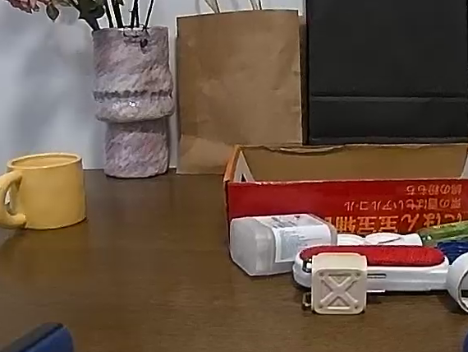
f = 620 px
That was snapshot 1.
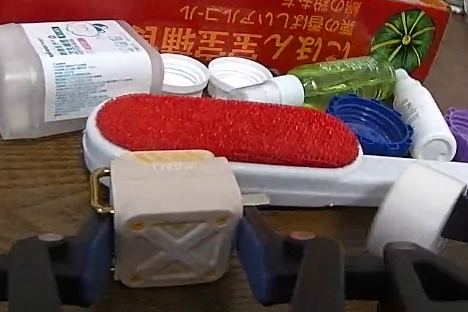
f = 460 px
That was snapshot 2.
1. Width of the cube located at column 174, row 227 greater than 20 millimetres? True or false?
True.
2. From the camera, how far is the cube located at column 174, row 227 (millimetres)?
About 139 millimetres.
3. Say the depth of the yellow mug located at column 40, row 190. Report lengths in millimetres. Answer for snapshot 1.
About 683 millimetres.
